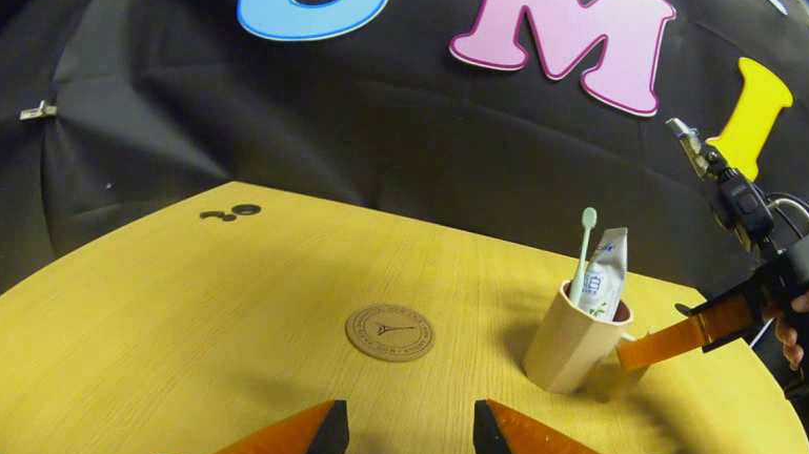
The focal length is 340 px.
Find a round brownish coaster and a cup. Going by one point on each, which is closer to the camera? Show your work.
Round brownish coaster: pixel (388, 330), depth: about 32.3 cm
Cup: pixel (574, 341), depth: about 24.3 cm
Compare the depths: 24.3 < 32.3
Answer: cup
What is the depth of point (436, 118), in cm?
50.6
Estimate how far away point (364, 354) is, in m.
0.286
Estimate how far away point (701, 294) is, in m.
0.607
